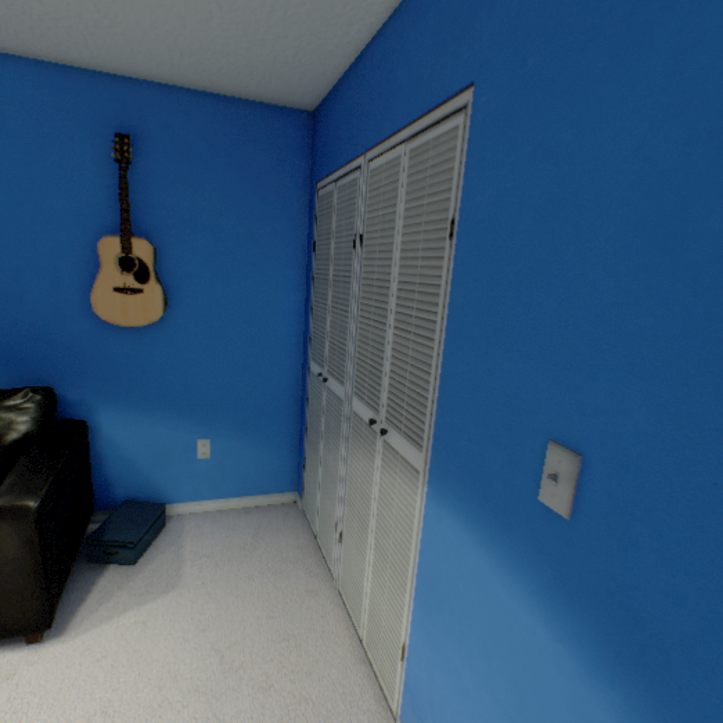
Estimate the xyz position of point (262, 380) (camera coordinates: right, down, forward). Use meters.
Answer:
(-0.64, 0.13, 2.85)

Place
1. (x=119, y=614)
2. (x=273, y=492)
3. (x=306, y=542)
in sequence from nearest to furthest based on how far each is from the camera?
(x=119, y=614)
(x=306, y=542)
(x=273, y=492)

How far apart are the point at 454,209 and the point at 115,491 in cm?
259

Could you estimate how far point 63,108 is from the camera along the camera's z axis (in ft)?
7.32

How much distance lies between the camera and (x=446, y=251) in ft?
4.19

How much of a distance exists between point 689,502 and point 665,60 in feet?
2.14

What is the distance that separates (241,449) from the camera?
9.51 ft

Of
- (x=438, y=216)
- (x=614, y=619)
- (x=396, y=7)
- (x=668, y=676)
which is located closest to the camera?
(x=668, y=676)

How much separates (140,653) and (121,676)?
116 mm

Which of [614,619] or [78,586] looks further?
[78,586]

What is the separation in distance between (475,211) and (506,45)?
35cm

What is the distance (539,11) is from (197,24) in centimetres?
141

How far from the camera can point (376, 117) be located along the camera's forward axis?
1.75m

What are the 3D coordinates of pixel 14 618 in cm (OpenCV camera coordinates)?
(-138, 103, 169)

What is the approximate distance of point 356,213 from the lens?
6.49 ft

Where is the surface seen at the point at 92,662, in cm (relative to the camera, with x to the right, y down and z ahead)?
(-110, 123, 173)

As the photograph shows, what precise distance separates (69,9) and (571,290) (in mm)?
2085

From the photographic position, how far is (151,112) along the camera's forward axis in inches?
93.1

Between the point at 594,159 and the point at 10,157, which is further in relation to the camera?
the point at 10,157

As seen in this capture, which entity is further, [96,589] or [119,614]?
[96,589]

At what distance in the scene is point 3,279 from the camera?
2277 millimetres

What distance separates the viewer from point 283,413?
2948 mm

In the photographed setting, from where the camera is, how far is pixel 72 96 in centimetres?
224
